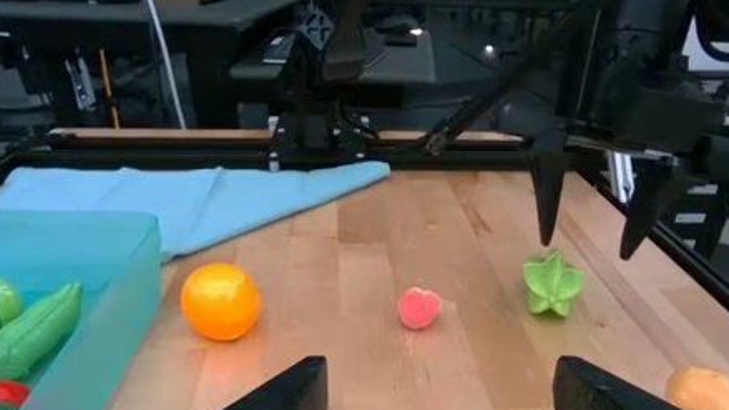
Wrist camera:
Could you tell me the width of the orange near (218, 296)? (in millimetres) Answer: 57 millimetres wide.
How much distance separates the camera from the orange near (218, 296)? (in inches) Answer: Depth: 14.6 inches.
